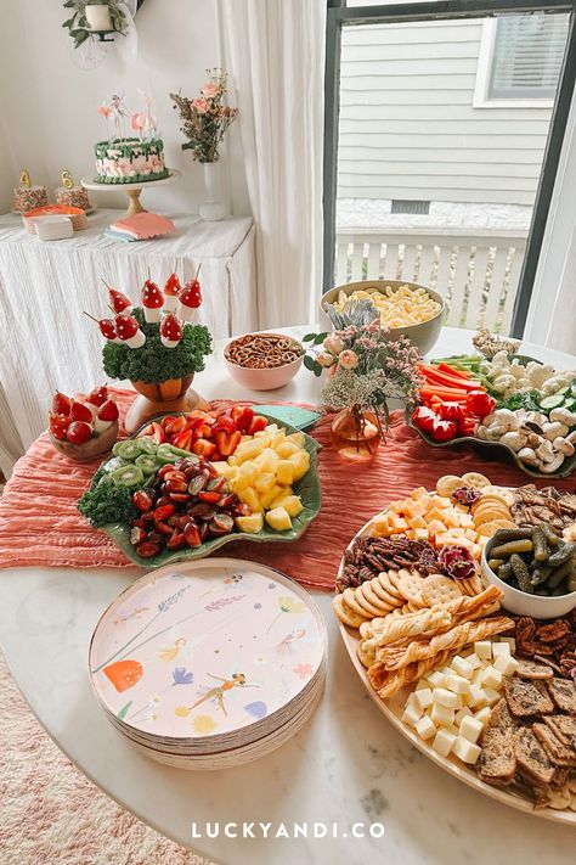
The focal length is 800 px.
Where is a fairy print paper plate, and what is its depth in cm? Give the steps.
Position in the image: (208, 656)
Edges: (91, 680), (325, 632)
Span in pixels = √((325 - 91)² + (680 - 632)²) = 239 px
Physical span ≈ 28.4 cm
Distance = focal length · physical span / span in pixels = 800 · 28.4 / 239 = 95.1 cm
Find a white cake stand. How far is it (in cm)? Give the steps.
Position in the image: (130, 189)
Edges: (84, 187), (180, 175)
Span in pixels = √((180 - 84)² + (187 - 175)²) = 97 px
Physical span ≈ 27.2 cm
Distance = focal length · physical span / span in pixels = 800 · 27.2 / 97 = 224.3 cm
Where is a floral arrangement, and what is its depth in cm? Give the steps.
Position in the image: (363, 365)
Edges: (329, 313), (388, 422)
Span in pixels = √((388 - 329)² + (422 - 313)²) = 124 px
Physical span ≈ 19.3 cm
Distance = focal length · physical span / span in pixels = 800 · 19.3 / 124 = 124.5 cm
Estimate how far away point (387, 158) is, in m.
2.697
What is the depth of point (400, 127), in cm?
264.1
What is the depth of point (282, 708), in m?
0.889
